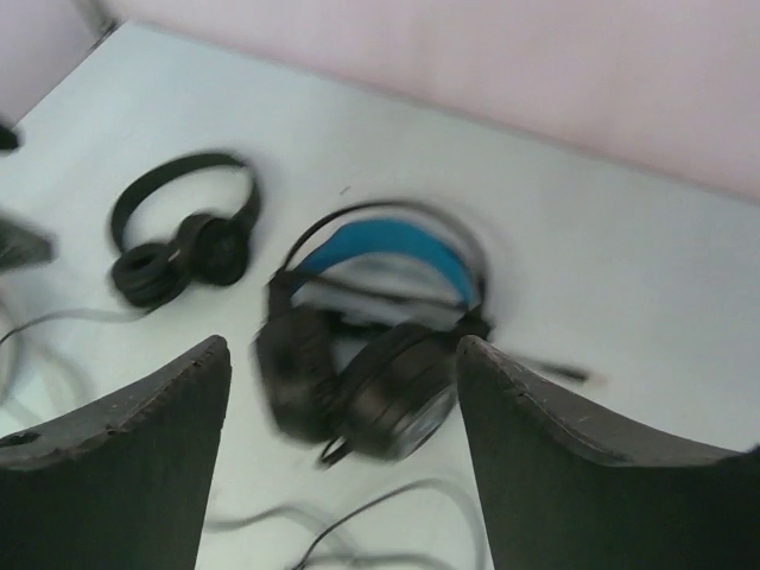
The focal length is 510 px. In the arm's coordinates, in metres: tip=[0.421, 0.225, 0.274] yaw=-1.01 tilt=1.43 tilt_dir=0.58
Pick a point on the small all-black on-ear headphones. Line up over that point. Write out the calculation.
Small all-black on-ear headphones: pixel (204, 255)
Going straight down, the gripper lands at: (400, 494)
Gap right in the picture ≈ -0.152 m
Gap up in the picture ≈ 0.188 m
Picture right, in the arm's axes = (cos(yaw), sin(yaw)) = (cos(-1.01), sin(-1.01)) = (0.532, -0.847)
Picture up, in the arm's axes = (-sin(yaw), cos(yaw)) = (0.847, 0.532)
Move = gap right × picture right + gap up × picture up = -0.152 × (0.532, -0.847) + 0.188 × (0.847, 0.532) = (0.078, 0.229) m
New position = tip + move = (0.421, 0.225) + (0.078, 0.229) = (0.499, 0.454) m
Length of the move = √(0.078² + 0.229²) = 0.242 m
Lined up before moving (within 0.02 m)? 0.242 ≥ 0.02, so no
